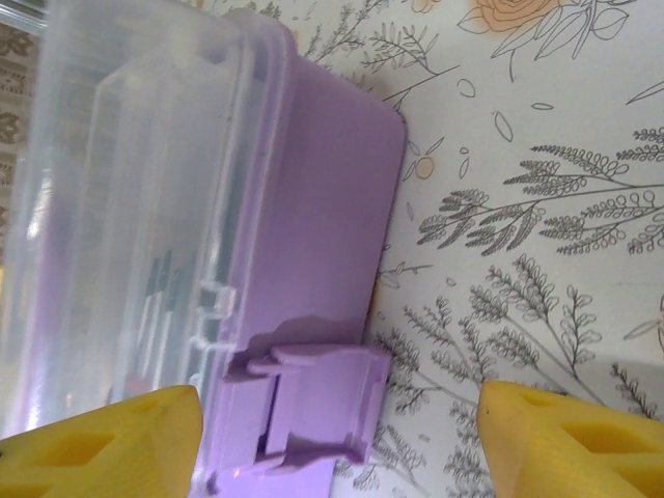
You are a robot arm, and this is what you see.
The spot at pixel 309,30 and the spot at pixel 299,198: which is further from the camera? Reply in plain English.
The spot at pixel 309,30 is deeper.

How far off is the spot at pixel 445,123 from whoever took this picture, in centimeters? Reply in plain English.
Roughly 16.1 cm.

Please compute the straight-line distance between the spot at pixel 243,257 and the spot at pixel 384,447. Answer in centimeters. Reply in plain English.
Close to 10.3 cm.

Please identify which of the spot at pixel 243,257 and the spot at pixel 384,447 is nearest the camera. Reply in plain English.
The spot at pixel 243,257 is closer to the camera.

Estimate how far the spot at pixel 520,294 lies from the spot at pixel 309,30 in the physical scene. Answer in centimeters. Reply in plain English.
Estimated: 19.9 cm.

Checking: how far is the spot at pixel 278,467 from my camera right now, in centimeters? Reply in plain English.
Looks like 14.2 cm.

